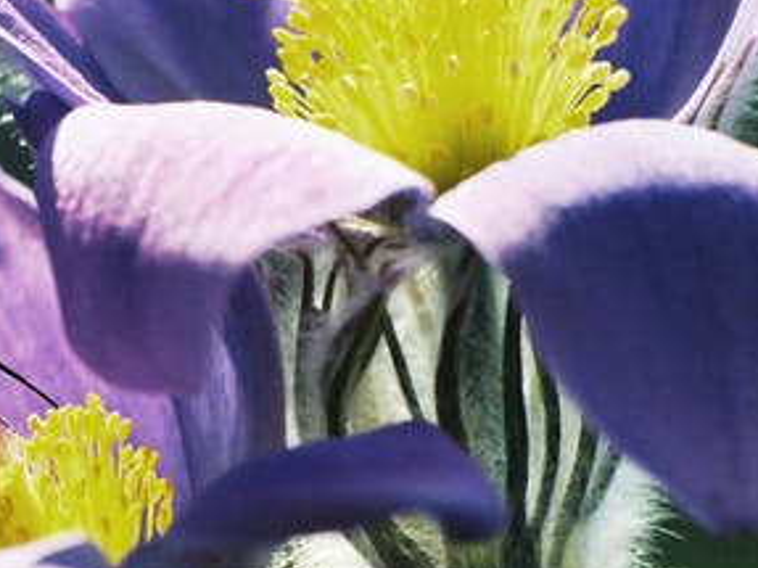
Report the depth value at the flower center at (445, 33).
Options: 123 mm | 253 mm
253 mm
